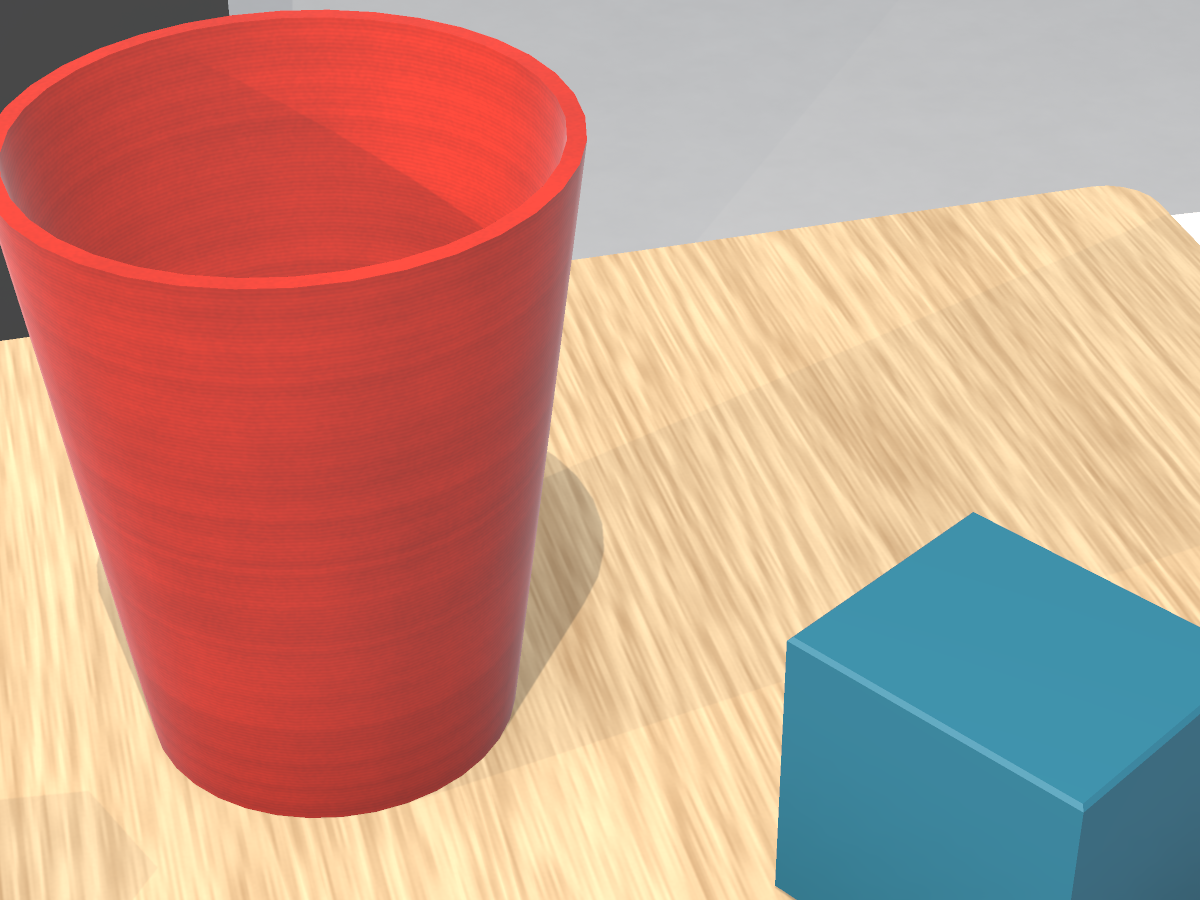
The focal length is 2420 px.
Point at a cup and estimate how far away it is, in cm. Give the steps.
Location: (305, 412)
Opposite edges: (55, 414), (551, 414)
Apparent size = 551 - 55 = 496 px
True size ≈ 7.6 cm
Distance = focal length × true size / apparent size = 2420 × 7.6 / 496 = 37.1 cm
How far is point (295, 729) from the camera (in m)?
0.385
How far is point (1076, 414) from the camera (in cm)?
49.6
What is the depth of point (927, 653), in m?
0.353
